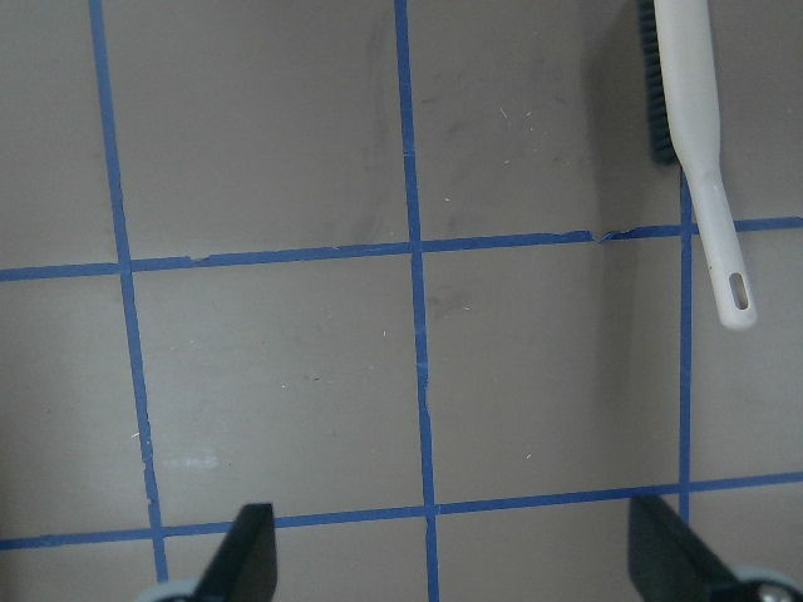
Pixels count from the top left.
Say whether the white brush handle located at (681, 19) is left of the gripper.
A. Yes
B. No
B.
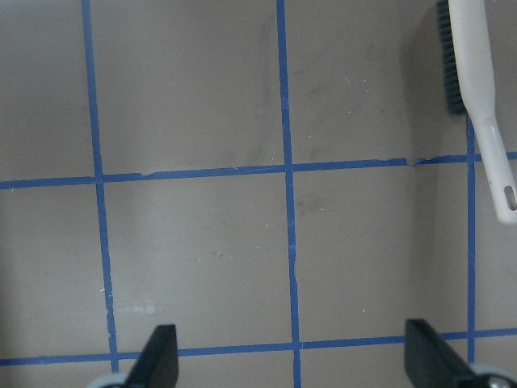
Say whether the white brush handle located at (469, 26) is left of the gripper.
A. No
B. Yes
A.
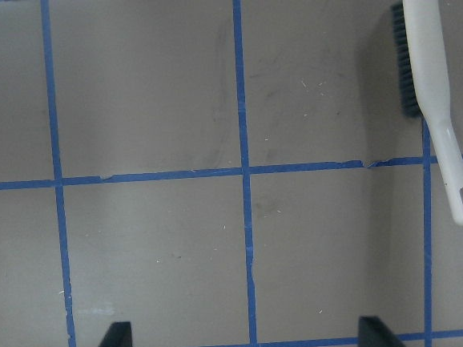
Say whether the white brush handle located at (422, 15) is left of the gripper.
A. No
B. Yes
A.
